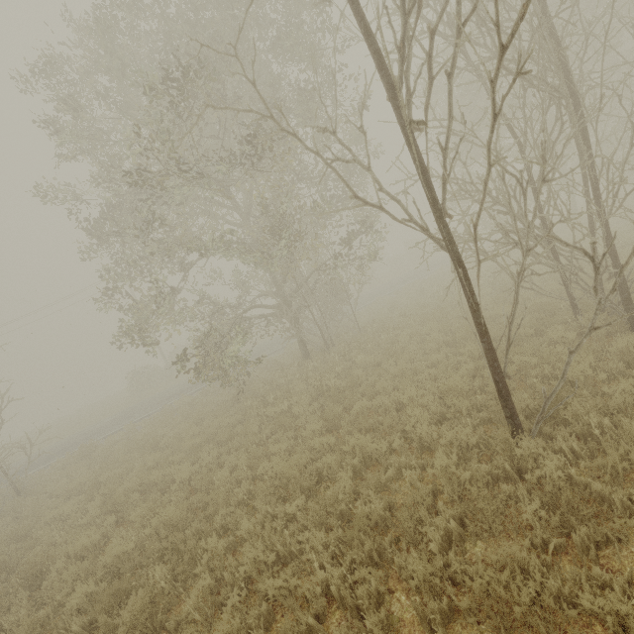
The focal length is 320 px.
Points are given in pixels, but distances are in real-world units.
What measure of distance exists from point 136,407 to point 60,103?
19.2 m

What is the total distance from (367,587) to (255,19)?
50.2 feet

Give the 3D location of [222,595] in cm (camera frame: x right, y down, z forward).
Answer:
(-138, 408, 464)

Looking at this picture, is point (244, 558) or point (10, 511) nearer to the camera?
point (244, 558)

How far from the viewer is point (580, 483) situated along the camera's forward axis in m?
4.05

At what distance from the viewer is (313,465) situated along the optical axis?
6.55m

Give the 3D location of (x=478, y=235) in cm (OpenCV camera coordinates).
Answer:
(402, -203, 786)

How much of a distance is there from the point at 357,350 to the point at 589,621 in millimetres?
10268

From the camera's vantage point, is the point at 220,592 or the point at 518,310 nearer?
the point at 220,592

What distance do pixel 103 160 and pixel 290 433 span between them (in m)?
12.8

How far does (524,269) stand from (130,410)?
2529 cm

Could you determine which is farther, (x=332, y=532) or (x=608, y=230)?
(x=608, y=230)

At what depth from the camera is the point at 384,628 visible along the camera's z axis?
3.50m

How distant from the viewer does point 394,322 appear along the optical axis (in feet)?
53.7

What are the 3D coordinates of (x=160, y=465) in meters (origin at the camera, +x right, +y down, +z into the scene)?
(-4.69, 4.45, 9.53)

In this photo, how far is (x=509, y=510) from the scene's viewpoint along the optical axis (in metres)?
4.29

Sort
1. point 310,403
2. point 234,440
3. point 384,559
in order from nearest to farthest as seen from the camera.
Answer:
point 384,559 → point 234,440 → point 310,403

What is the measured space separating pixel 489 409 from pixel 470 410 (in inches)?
15.8

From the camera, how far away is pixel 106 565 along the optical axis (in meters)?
6.25

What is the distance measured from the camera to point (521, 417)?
536cm

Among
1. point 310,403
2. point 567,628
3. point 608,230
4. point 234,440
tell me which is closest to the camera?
point 567,628

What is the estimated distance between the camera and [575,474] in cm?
404

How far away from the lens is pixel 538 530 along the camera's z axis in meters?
3.62
